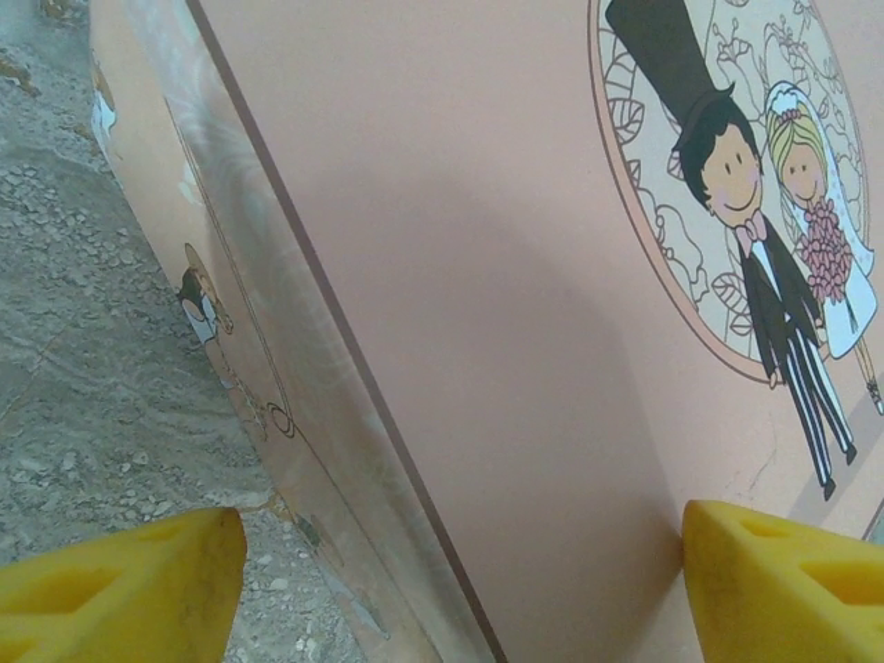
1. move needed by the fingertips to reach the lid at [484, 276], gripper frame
Right by 0.005 m / up by 0.044 m / forward by 0.007 m.
